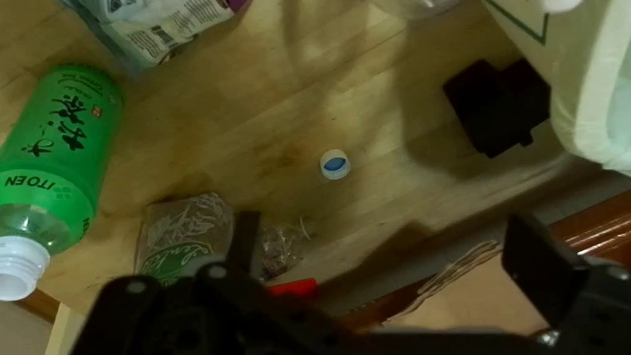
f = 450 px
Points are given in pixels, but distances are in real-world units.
**Could you work out the distance between the point at x=512, y=1 and the point at x=498, y=315?**
11.0 inches

**Say which is nearer to the lens: the point at x=512, y=1 or the point at x=281, y=31.**
the point at x=512, y=1

**Tell me which of the point at x=498, y=315 and the point at x=135, y=71 is more distant from the lens.**
the point at x=498, y=315

**As seen in the photo, which lies farther from the camera: the point at x=625, y=198 or the point at x=280, y=308?**
the point at x=625, y=198

**Quick one: depth of the point at x=46, y=68?**
14.3 inches

